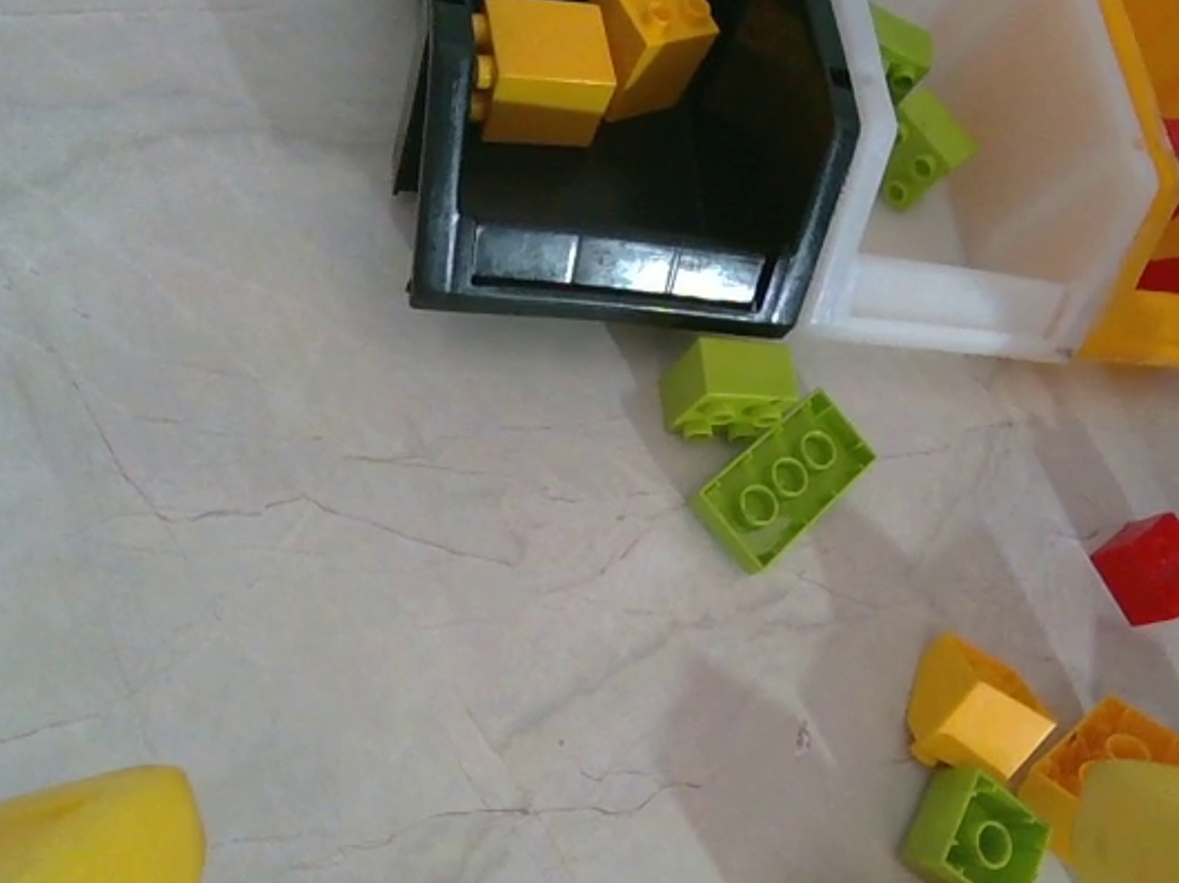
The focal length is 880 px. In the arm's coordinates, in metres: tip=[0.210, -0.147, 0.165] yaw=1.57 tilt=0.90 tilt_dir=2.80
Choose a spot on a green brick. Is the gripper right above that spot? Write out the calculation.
Green brick: pixel (790, 477)
Spot straight below the gripper: (402, 821)
Error right in the image ≈ 0.114 m
Error up in the image ≈ 0.105 m
Image right, in the arm's axes = (cos(yaw), sin(yaw)) = (cos(1.57), sin(1.57)) = (0.001, 1.000)
Image up, in the arm's axes = (-sin(yaw), cos(yaw)) = (-1.000, 0.001)
Move = error right × image right + error up × image up = 0.114 × (0.001, 1.000) + 0.105 × (-1.000, 0.001) = (-0.105, 0.114) m
Goal = tip + move = (0.210, -0.147) + (-0.105, 0.114) = (0.105, -0.033) m
Distance to move = √((-0.105)² + 0.114²) = 0.155 m
Lined up (within 0.02 m)? 0.155 ≥ 0.02, so no
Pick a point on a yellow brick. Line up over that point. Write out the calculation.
Yellow brick: pixel (664, 32)
Spot straight below the gripper: (402, 821)
Error right in the image ≈ 0.054 m
Error up in the image ≈ 0.239 m
Image right, in the arm's axes = (cos(yaw), sin(yaw)) = (cos(1.57), sin(1.57)) = (0.001, 1.000)
Image up, in the arm's axes = (-sin(yaw), cos(yaw)) = (-1.000, 0.001)
Move = error right × image right + error up × image up = 0.054 × (0.001, 1.000) + 0.239 × (-1.000, 0.001) = (-0.239, 0.054) m
Goal = tip + move = (0.210, -0.147) + (-0.239, 0.054) = (-0.029, -0.093) m
Distance to move = √((-0.239)² + 0.054²) = 0.245 m
Lined up before the move (within 0.02 m)? 0.245 ≥ 0.02, so no
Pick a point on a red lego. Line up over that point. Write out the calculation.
Red lego: pixel (1153, 568)
Spot straight below the gripper: (402, 821)
Error right in the image ≈ 0.257 m
Error up in the image ≈ 0.084 m
Image right, in the arm's axes = (cos(yaw), sin(yaw)) = (cos(1.57), sin(1.57)) = (0.001, 1.000)
Image up, in the arm's axes = (-sin(yaw), cos(yaw)) = (-1.000, 0.001)
Move = error right × image right + error up × image up = 0.257 × (0.001, 1.000) + 0.084 × (-1.000, 0.001) = (-0.084, 0.257) m
Goal = tip + move = (0.210, -0.147) + (-0.084, 0.257) = (0.126, 0.110) m
Distance to move = √((-0.084)² + 0.257²) = 0.270 m
Lined up before the move (within 0.02 m)? 0.270 ≥ 0.02, so no
